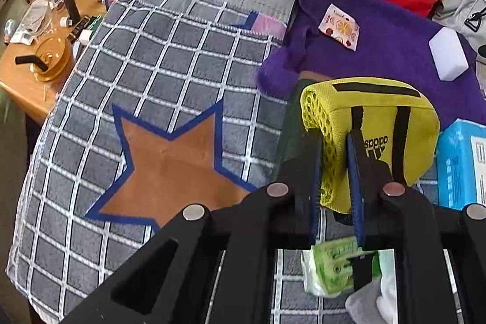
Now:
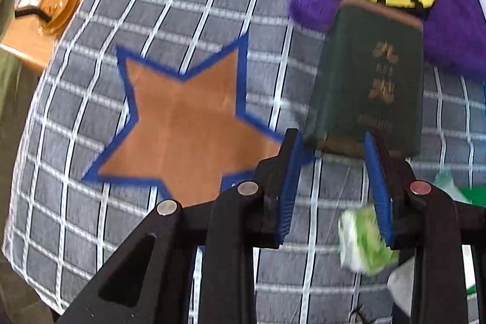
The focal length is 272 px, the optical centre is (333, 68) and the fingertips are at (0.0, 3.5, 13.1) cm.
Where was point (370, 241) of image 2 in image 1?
[326, 270]
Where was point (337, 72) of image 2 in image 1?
[299, 131]
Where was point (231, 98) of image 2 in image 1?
[210, 155]
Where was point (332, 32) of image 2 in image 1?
[293, 99]
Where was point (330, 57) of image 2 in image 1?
[292, 119]
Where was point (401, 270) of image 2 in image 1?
[356, 294]
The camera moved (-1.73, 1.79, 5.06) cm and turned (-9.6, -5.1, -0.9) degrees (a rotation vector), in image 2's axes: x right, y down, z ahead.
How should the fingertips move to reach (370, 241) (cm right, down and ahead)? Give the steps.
Match in image 1: (326, 270)
Lens distortion: too large to triangulate
Depth by eye ≈ 17.4 cm
Right of the camera ≈ 2.8 cm
Down from the camera ≈ 13.1 cm
From the fingertips = (right, down, depth) - fingertips = (2.8, 13.1, 17.4) - (0.0, 3.5, 13.1) = (2.8, 9.6, 4.3) cm
Is that point where the fingertips would close? no
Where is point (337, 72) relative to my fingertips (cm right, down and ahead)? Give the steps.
Match in image 1: (299, 131)
Lens distortion: too large to triangulate
Depth by eye ≈ 18.8 cm
Right of the camera = (x - centre x) × depth / focal length = (337 - 333) × 18.8 / 272 = 0.3 cm
Down from the camera = (y - centre y) × depth / focal length = (72 - 68) × 18.8 / 272 = 0.3 cm
From the fingertips = (right, down, depth) - fingertips = (0.3, 0.3, 18.8) - (0.0, 3.5, 13.1) = (0.3, -3.2, 5.7) cm
Is that point where the fingertips would close? no
